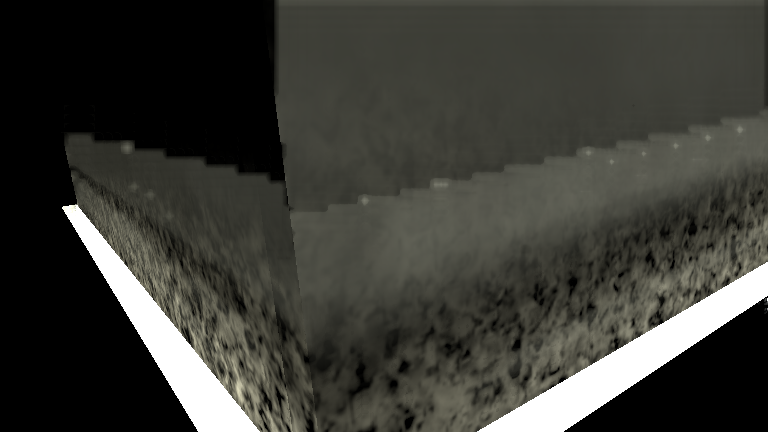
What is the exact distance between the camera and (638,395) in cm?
106.9

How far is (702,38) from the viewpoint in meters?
1.202

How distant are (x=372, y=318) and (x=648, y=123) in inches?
29.81

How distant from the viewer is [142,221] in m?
1.612

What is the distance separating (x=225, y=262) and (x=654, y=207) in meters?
0.928

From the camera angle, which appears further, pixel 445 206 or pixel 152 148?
pixel 152 148

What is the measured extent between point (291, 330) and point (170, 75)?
0.572 m

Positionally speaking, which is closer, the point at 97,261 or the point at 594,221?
the point at 594,221

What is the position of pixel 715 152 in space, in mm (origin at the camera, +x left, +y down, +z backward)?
(-823, -158, -1318)

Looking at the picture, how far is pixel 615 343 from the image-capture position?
46.45 inches

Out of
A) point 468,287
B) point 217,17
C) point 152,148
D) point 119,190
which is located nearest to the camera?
point 217,17

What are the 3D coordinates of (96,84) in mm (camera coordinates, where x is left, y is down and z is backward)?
(981, -449, -1813)

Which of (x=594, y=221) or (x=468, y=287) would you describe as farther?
(x=594, y=221)

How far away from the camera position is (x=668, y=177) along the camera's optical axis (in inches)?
47.48

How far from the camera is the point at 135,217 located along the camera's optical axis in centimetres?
170.7

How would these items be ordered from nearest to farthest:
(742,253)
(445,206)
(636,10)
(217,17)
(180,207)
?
1. (217,17)
2. (445,206)
3. (636,10)
4. (180,207)
5. (742,253)

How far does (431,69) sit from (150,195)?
3.160 feet

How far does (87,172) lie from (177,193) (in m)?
1.828

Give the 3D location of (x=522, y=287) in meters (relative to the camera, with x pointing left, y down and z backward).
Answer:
(-0.252, 0.130, -0.967)

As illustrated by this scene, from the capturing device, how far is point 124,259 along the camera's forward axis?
215.7 cm

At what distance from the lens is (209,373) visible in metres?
1.239

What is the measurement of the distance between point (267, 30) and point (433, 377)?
0.584 meters

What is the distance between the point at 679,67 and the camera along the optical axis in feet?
3.819
